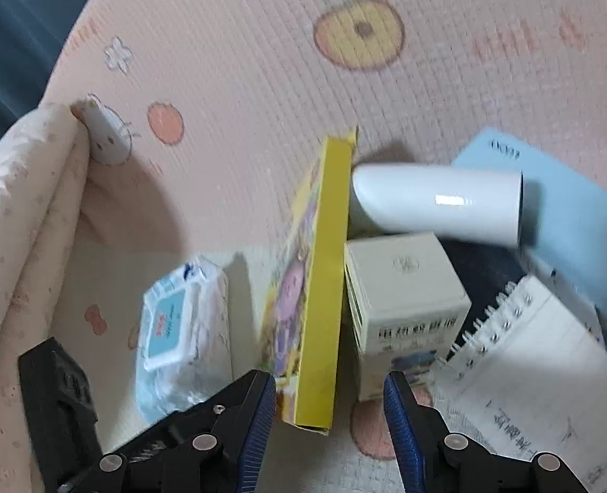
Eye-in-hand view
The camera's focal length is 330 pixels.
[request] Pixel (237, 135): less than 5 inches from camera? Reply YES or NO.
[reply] NO.
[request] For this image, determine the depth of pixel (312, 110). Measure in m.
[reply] 0.260
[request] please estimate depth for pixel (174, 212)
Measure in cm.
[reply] 44.0
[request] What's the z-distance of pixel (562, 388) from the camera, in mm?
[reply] 100
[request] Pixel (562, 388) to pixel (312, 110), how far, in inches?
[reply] 10.3
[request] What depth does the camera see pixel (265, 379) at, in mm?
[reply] 104
